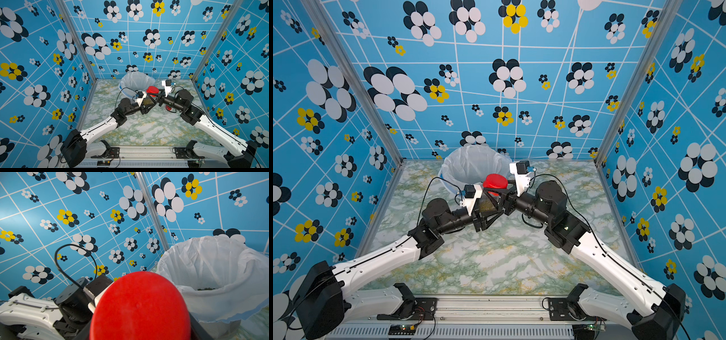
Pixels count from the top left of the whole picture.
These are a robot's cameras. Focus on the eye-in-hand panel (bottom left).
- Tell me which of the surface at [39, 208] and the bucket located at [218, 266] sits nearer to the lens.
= bucket located at [218, 266]
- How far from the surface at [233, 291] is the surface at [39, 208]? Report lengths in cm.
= 78.5
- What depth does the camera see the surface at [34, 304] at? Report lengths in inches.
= 9.5
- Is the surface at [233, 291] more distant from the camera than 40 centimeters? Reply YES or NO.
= NO
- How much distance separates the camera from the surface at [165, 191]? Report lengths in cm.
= 59.4
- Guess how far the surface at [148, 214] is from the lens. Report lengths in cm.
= 75.3
